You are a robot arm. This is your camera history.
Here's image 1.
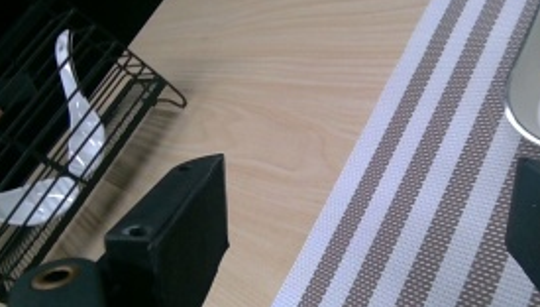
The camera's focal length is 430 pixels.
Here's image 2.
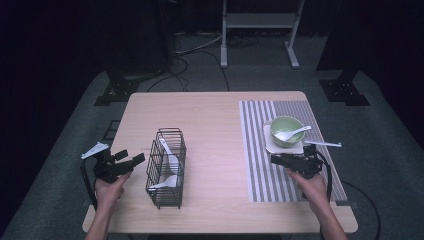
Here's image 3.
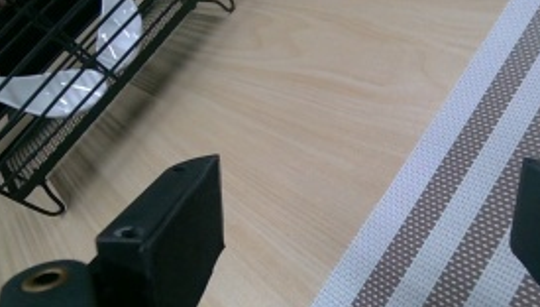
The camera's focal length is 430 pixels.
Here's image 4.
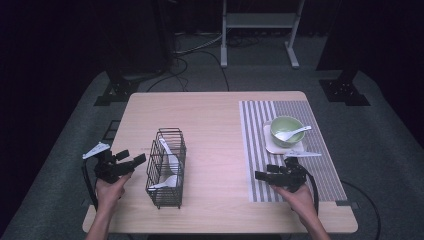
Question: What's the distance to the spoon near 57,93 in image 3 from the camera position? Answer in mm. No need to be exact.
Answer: 300

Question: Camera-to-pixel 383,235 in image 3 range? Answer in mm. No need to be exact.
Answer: 157

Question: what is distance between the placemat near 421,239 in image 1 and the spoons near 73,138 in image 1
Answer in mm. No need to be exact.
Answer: 302

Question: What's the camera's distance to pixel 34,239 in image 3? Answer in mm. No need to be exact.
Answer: 319

